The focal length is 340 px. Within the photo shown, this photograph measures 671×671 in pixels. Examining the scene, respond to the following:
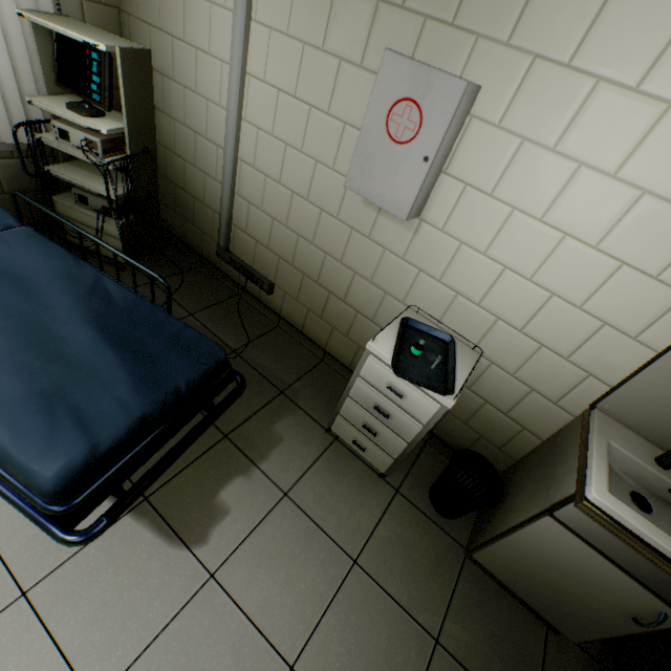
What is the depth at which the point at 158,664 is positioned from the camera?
1307 mm

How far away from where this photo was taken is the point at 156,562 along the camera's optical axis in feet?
5.00

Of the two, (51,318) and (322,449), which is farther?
(322,449)

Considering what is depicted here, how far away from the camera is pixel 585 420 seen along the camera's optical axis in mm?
1654

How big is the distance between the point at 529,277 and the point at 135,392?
1782mm

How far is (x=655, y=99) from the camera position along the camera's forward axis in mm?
1173

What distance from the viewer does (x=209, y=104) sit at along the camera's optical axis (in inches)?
91.6

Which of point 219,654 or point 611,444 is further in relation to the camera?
point 611,444

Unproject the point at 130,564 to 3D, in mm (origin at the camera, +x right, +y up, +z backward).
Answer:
(-912, -1020, -1493)

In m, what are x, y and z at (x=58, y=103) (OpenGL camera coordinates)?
(-1.80, 1.51, -2.18)

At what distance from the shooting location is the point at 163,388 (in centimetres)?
123

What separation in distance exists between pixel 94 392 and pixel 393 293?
1596mm

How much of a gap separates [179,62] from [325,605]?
3411 millimetres

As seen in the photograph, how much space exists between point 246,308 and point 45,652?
2.21 m

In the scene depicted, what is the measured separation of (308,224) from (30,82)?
2.04 m

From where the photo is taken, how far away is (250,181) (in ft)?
7.90

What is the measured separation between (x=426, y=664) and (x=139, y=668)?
1217 mm

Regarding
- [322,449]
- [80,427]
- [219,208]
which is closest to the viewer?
[80,427]

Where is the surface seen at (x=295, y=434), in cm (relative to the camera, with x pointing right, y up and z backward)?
(-26, -65, -219)

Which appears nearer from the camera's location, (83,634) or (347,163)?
(83,634)

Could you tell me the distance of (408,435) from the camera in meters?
1.81

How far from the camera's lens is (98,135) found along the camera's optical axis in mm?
2213

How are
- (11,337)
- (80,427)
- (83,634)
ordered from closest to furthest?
(80,427) < (11,337) < (83,634)
